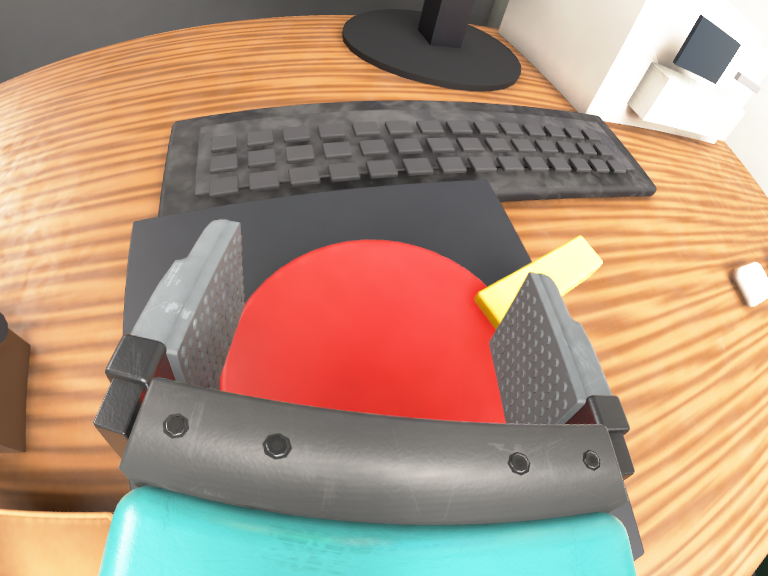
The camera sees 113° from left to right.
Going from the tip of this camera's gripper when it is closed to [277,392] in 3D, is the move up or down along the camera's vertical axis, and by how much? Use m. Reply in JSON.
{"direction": "down", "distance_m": 0.044}

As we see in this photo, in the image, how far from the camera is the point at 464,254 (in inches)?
11.06

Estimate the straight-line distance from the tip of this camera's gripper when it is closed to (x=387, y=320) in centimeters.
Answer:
5.3

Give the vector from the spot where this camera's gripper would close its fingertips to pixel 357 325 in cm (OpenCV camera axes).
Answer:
(-1.1, 1.7, 4.7)

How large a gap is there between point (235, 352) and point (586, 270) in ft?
0.645

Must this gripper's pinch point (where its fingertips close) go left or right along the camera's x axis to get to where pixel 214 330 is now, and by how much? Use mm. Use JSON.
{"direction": "left", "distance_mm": 45}

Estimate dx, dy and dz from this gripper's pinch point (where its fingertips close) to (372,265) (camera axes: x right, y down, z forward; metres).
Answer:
(-0.005, -0.012, 0.065)

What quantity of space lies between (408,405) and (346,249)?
8.5cm

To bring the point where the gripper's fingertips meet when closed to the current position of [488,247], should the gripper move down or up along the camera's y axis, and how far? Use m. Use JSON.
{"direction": "up", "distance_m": 0.031}

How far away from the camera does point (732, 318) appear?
1.317 feet

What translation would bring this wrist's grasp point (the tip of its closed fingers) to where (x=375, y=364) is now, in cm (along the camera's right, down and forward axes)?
(-0.3, 3.3, 3.9)

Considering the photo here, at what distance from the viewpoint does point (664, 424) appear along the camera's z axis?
30.6 centimetres

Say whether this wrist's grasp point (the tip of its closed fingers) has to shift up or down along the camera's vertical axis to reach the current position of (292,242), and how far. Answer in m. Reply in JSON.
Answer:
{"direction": "up", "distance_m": 0.032}

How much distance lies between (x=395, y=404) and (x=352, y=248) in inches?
3.27

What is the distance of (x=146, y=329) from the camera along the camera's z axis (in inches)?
2.97

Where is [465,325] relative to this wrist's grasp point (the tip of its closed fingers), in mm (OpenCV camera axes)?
(41, 18, 56)

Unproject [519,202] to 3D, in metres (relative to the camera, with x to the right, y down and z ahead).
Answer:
(0.157, -0.099, 0.425)

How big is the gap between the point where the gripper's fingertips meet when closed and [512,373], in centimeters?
5.3

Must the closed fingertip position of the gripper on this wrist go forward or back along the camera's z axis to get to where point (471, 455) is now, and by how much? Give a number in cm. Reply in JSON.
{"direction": "back", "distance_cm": 6.8}

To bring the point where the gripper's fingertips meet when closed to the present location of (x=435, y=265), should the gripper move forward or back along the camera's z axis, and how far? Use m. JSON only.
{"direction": "forward", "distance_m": 0.071}
